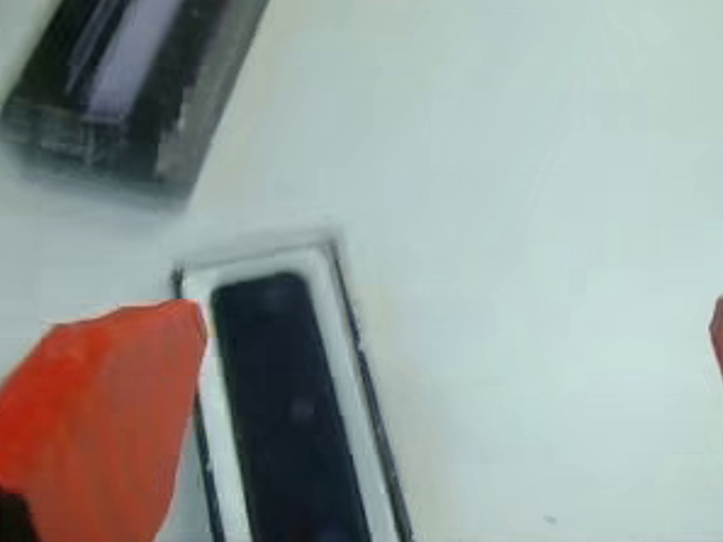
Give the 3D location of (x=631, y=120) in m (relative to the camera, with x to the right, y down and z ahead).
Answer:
(0.100, -0.056, 0.269)

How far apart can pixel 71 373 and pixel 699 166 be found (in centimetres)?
23.6

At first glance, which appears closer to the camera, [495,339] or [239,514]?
[239,514]

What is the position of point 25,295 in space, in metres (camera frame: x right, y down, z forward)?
(-0.099, 0.008, 0.233)

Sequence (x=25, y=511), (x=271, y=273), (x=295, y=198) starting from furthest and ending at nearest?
(x=295, y=198)
(x=271, y=273)
(x=25, y=511)

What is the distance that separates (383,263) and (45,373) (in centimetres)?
15.5

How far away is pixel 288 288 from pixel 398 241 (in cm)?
4.8

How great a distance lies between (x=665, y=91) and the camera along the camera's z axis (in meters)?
0.277

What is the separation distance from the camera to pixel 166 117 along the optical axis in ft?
0.769

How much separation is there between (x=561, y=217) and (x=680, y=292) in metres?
0.048

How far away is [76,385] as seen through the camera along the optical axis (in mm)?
88

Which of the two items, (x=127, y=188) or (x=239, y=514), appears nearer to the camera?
(x=239, y=514)

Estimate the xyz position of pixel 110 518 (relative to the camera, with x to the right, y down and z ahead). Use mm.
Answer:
(-30, 30, 89)

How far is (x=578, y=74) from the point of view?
0.917 feet

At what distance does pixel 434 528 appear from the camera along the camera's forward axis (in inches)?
7.69

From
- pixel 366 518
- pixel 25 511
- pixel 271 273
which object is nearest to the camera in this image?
pixel 25 511

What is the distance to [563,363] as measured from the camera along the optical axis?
0.221 m

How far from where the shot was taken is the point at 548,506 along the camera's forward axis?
19.8cm

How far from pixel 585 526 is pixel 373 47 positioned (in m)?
0.187

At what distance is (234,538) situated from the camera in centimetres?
17.7

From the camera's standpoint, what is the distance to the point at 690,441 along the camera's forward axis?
207 millimetres

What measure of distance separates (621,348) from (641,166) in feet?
0.242

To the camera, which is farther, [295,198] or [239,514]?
[295,198]
